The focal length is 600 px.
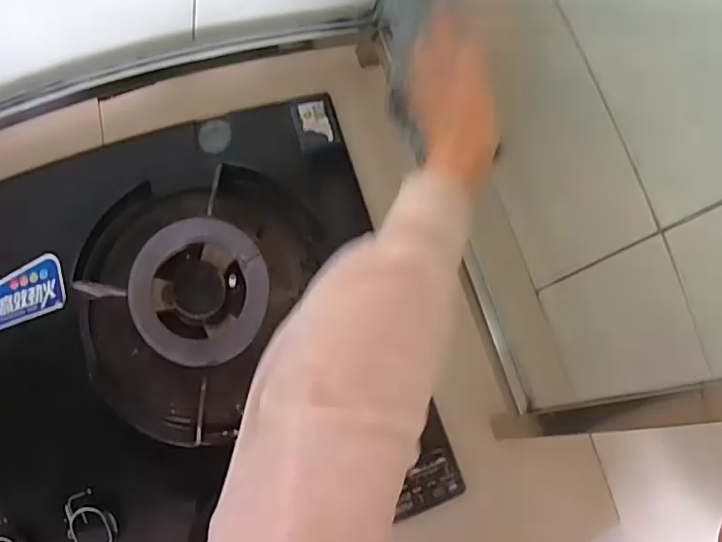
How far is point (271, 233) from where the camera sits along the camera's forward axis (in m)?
0.54

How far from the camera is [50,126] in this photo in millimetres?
565

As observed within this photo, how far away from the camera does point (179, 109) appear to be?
572mm

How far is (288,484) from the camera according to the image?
0.28 metres

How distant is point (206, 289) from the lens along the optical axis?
496 mm

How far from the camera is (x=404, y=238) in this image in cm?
39.9

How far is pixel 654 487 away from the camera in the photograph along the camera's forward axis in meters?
0.56

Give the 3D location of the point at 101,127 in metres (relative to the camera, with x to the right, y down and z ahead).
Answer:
(-0.268, -0.149, 0.556)

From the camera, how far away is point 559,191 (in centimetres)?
47.1

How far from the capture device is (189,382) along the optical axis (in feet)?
1.61
